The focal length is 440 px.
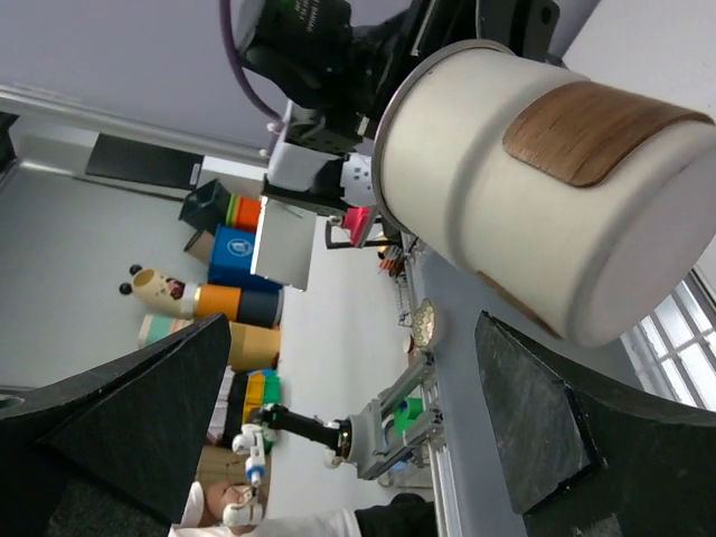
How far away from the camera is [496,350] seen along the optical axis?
0.405 feet

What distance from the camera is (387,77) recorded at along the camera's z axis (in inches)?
8.68

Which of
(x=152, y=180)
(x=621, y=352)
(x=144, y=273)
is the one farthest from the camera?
(x=144, y=273)

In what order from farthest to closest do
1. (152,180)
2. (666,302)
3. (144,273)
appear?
1. (144,273)
2. (152,180)
3. (666,302)

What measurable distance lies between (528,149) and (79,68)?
79.5cm

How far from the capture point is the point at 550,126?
0.358ft

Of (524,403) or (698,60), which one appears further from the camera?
(698,60)

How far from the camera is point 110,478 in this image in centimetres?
8.0

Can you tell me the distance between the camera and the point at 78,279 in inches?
104.74

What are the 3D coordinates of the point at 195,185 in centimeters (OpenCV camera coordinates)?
(-35.2, -16.6, 89.8)

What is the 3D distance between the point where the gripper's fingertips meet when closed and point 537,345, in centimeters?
6.2

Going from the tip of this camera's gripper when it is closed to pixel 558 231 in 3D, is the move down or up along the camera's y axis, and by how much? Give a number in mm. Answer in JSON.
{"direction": "up", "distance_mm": 27}

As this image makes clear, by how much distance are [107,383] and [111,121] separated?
0.79 m

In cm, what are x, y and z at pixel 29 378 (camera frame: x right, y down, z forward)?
(-177.5, 59.2, 228.6)

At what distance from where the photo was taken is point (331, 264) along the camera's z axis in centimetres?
279.8

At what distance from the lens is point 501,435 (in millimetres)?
119

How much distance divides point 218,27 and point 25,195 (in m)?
3.09

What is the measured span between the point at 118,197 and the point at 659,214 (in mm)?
3525

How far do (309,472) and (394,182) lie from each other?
2.24 metres

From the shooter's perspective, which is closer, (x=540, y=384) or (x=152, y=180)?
(x=540, y=384)

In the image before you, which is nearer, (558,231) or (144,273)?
(558,231)

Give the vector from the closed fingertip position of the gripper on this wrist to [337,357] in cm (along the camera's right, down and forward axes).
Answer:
(-15.8, 49.0, 230.5)

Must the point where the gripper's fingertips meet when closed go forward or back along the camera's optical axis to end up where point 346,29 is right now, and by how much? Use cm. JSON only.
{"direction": "forward", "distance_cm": 10.8}

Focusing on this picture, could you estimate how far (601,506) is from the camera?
0.226 ft

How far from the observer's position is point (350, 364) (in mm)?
2450

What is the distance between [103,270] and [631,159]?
10.308 ft

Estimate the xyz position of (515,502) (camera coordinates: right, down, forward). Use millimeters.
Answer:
(37, 59, 108)
